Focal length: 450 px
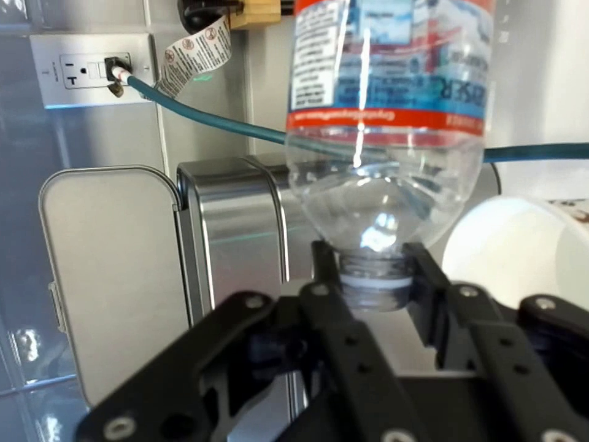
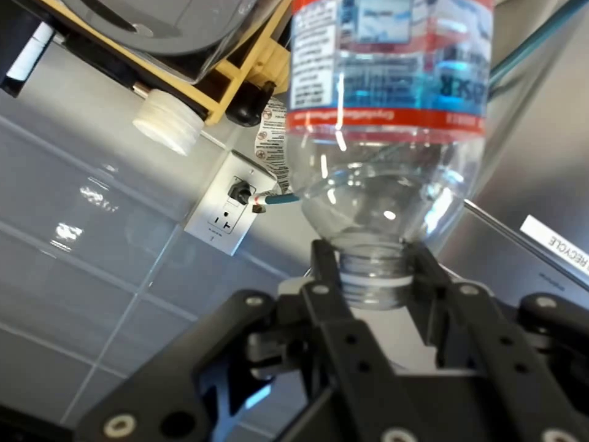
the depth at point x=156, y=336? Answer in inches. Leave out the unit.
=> 21.7
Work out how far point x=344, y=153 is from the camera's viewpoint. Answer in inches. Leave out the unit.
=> 5.6
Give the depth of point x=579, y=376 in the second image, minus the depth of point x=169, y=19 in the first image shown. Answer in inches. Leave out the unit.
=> -13.8
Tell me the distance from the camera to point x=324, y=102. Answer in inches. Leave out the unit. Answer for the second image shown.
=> 5.5
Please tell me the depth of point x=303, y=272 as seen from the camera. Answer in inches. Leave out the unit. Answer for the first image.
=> 11.0
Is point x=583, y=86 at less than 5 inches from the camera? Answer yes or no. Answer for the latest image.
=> No.
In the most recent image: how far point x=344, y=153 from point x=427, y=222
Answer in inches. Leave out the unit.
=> 1.4
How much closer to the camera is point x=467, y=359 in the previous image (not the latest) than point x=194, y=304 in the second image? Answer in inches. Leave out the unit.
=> 17.9
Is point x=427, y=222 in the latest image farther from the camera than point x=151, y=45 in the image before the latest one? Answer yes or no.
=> No.
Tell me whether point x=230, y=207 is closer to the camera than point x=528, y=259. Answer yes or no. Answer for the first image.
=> No.
